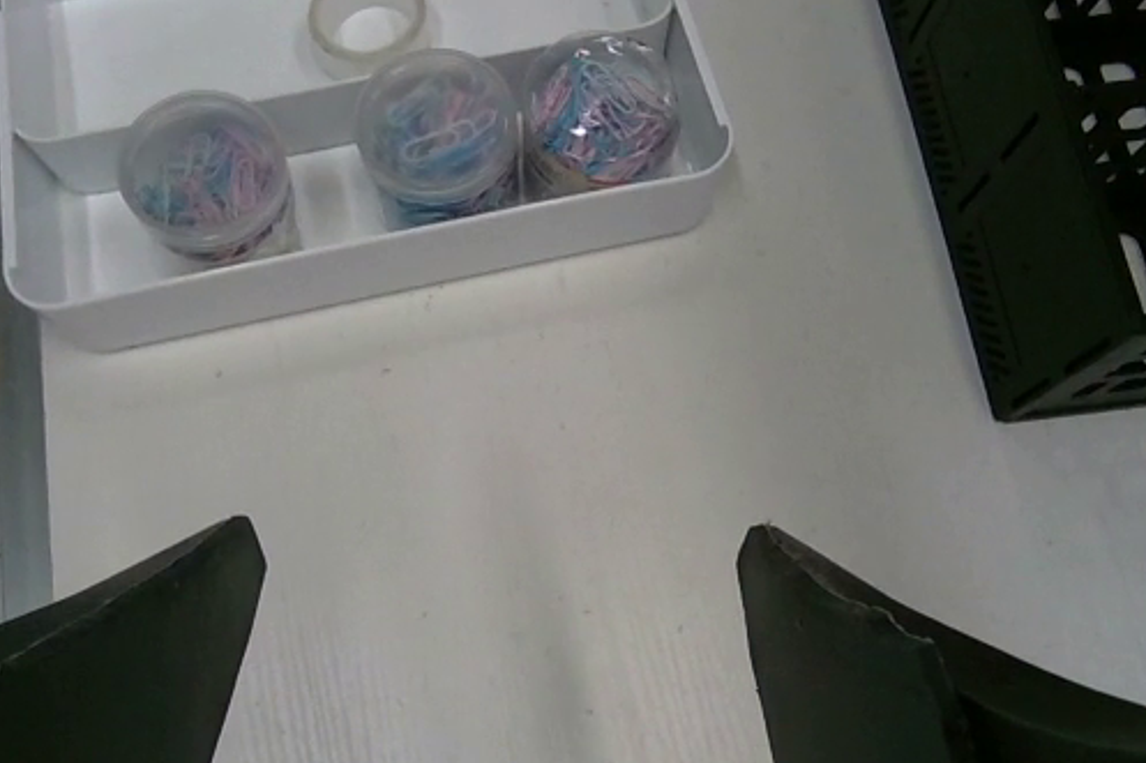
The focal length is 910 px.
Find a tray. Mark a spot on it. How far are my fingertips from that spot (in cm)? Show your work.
Where the fingertips would meet: at (497, 547), depth ≈ 14.9 cm
Tray: at (127, 17), depth ≈ 39.7 cm
Forward = object depth - fingertip depth = 39.7 - 14.9 = 24.8 cm
Right of the fingertips ≈ -17.5 cm
Down from the fingertips ≈ -20.7 cm
Total distance = √(forward² + right² + down²) = √(24.8² + (-17.5)² + (-20.7)²) = 36.7 cm
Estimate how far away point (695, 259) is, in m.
0.367
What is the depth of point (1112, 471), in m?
0.341
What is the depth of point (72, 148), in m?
0.348
